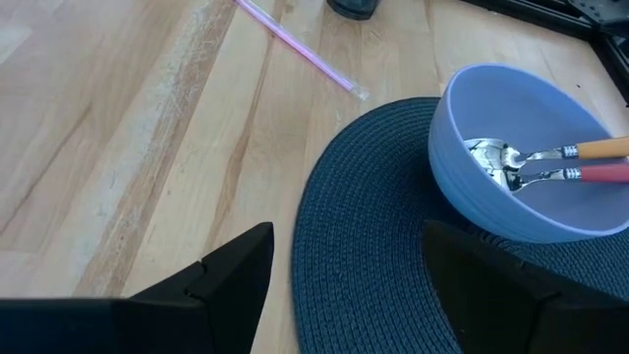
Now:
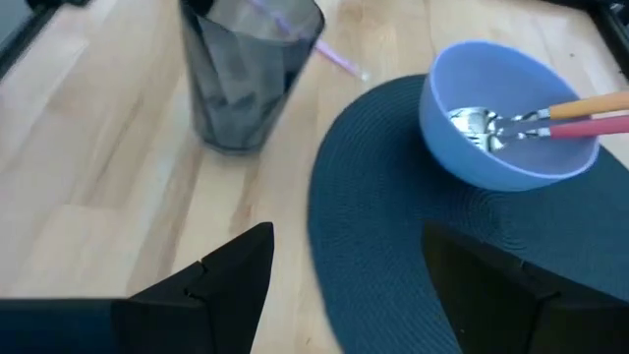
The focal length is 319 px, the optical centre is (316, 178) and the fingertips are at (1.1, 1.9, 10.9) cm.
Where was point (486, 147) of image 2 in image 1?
[504, 185]
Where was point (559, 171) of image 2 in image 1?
[592, 227]
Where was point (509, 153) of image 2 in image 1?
[531, 197]
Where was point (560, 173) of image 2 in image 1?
[593, 229]
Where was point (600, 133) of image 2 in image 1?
out of view
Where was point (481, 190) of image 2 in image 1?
[494, 236]
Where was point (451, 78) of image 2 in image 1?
[468, 103]
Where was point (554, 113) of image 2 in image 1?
[584, 152]
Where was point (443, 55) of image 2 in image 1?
[460, 77]
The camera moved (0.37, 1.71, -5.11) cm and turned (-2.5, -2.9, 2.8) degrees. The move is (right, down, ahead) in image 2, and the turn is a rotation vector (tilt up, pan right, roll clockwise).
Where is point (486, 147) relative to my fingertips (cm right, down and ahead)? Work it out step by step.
Match in image 1: (504, 185)
Lens distortion: small
With the camera's turn undone = (504, 185) rotated by (2.5, 2.9, -2.8) degrees = (526, 161)
Disparity in x = 526 - 486 = 40 px
Pixels from centre = 526 - 316 = 210 px
Depth = (focal length * move right - pixels from centre * move ahead) / disparity = (319 * 0.37 - 210 * (-5.11)) / 40 = (118.03 - (-1073.1)) / 40 = 1191.13 / 40 = 29.8 cm
Right of the camera: about 16.0 cm
Down from the camera: about -3.0 cm
From the fingertips = (right, down, depth) - fingertips = (16.0, -3.0, 29.8) - (1.1, 1.9, 10.9) = (14.9, -4.9, 18.9) cm
Between the fingers? no
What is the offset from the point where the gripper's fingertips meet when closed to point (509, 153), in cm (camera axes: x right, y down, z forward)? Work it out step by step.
Match in image 1: (531, 197)
Lens distortion: small
With the camera's turn undone = (531, 197) rotated by (2.5, 2.9, -2.8) degrees = (555, 172)
Disparity in x = 555 - 509 = 46 px
Pixels from centre = 555 - 316 = 239 px
Depth = (focal length * move right - pixels from centre * move ahead) / disparity = (319 * 0.37 - 239 * (-5.11)) / 46 = (118.03 - (-1221.29)) / 46 = 1339.32 / 46 = 29.1 cm
Right of the camera: about 17.8 cm
Down from the camera: about -2.3 cm
From the fingertips = (right, down, depth) - fingertips = (17.8, -2.3, 29.1) - (1.1, 1.9, 10.9) = (16.7, -4.2, 18.2) cm
Between the fingers? no
